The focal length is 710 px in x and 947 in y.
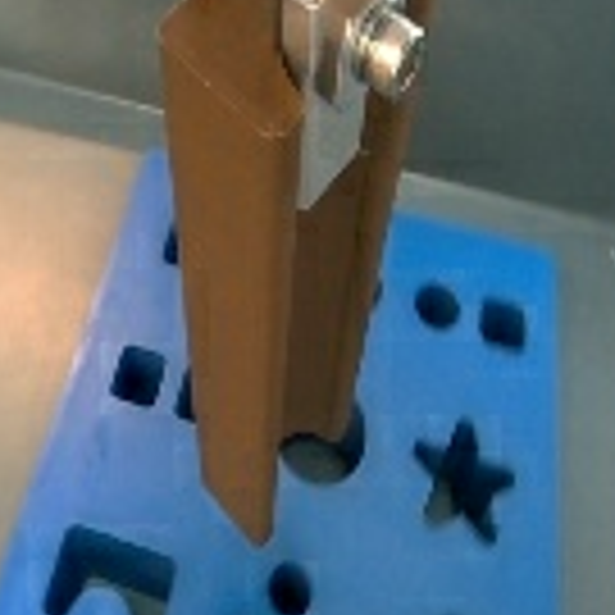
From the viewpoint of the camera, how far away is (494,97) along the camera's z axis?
1.461 ft

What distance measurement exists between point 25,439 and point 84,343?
6.4cm

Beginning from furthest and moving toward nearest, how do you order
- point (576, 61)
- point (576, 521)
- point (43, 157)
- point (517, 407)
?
point (43, 157)
point (576, 61)
point (576, 521)
point (517, 407)

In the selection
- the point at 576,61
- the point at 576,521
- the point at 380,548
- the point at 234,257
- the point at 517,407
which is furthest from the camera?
the point at 576,61

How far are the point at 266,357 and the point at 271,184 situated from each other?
0.042m

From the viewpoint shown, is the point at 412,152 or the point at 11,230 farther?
the point at 412,152

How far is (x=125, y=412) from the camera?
1.081 ft

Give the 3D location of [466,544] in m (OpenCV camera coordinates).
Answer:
(0.068, 0.076, 0.317)

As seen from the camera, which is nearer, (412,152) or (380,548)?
(380,548)

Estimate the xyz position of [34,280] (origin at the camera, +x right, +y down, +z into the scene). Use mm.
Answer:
(-166, -12, 416)

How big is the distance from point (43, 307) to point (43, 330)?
0.041 feet

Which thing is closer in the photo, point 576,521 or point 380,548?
point 380,548

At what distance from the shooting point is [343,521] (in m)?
0.317

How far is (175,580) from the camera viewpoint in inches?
11.75

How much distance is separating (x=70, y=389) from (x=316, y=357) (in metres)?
0.175

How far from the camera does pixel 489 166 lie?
46.8 centimetres

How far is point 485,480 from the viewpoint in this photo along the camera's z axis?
0.342m

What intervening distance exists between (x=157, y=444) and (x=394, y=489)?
0.355 feet

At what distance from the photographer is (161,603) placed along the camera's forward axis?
329 mm

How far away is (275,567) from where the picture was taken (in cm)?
30.5

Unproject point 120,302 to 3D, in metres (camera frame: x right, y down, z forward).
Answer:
(-0.095, -0.002, 0.356)

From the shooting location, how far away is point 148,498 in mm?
313

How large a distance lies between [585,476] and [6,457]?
0.306 metres
